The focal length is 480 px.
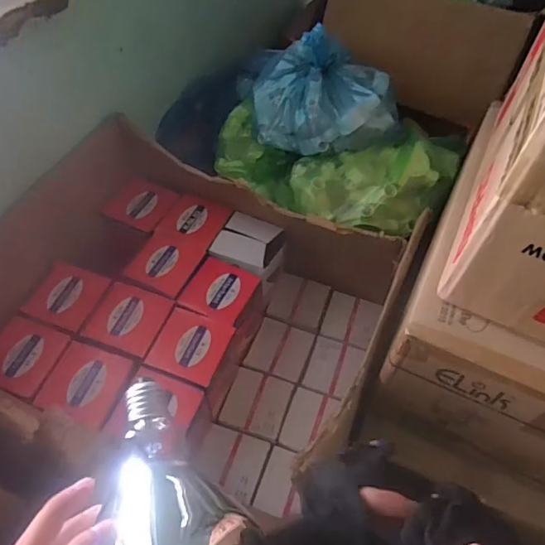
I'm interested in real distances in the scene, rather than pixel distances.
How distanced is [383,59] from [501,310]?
2.508 feet

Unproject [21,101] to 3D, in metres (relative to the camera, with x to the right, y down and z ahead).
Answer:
(-0.397, -0.271, 0.755)

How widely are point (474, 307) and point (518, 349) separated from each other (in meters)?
0.06

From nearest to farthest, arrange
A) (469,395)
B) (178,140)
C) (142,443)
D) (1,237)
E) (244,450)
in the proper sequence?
(142,443), (469,395), (1,237), (244,450), (178,140)

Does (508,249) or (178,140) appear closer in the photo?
(508,249)

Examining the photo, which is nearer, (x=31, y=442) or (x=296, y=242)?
(x=31, y=442)

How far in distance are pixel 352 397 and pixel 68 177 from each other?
64.9 centimetres

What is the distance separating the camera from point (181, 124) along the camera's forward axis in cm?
109.4

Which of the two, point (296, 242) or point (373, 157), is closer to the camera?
point (373, 157)

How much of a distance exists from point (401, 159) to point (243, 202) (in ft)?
1.10

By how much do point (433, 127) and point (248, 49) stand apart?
1.578 feet

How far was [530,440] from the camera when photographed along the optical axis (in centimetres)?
57.2

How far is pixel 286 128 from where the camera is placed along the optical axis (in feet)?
2.84

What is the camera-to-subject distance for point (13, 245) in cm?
81.2

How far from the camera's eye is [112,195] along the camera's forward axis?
969mm

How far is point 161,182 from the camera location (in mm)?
1023

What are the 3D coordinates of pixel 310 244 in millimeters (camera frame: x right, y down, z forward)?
(87, -64, 1099)

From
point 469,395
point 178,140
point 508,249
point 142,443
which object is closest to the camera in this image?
point 142,443

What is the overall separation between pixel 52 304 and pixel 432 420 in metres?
0.66

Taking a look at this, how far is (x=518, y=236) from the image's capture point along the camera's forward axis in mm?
442

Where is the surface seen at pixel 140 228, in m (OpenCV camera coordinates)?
(-0.265, -0.089, 0.954)

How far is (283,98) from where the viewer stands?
84.7cm

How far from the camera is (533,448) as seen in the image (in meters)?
0.58
